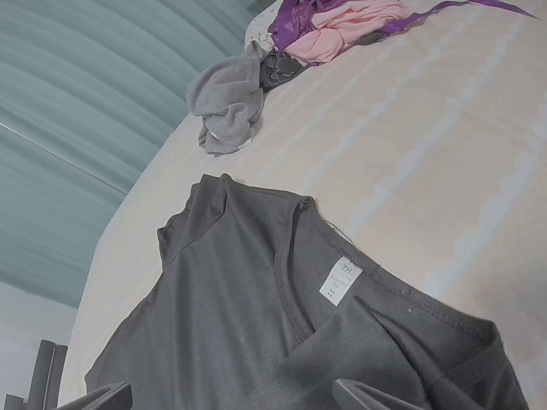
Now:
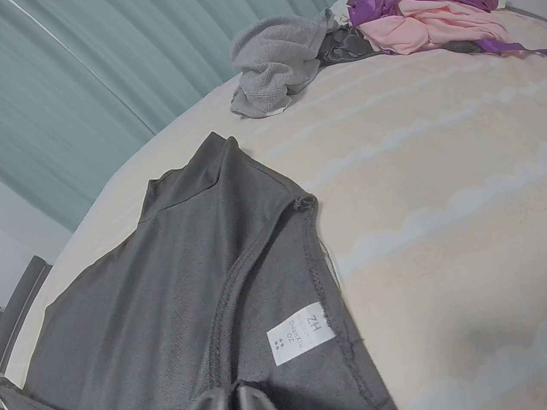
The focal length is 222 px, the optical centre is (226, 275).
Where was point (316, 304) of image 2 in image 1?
[342, 258]
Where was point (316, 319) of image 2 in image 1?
[347, 266]
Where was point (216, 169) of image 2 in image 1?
[220, 202]
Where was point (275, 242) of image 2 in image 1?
[296, 235]
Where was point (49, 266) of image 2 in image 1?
[60, 345]
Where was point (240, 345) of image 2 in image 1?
[304, 306]
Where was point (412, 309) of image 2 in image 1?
[400, 236]
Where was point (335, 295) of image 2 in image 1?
[351, 248]
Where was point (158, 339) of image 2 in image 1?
[234, 337]
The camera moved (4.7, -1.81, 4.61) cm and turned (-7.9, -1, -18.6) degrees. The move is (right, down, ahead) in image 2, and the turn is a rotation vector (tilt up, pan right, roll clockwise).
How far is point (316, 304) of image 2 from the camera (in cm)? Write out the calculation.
In image 1: (342, 258)
Lens distortion: too large to triangulate
Depth by eye ≈ 10.2 cm
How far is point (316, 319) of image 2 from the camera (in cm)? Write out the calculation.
In image 1: (347, 266)
Lens distortion: too large to triangulate
Depth by eye ≈ 9.8 cm
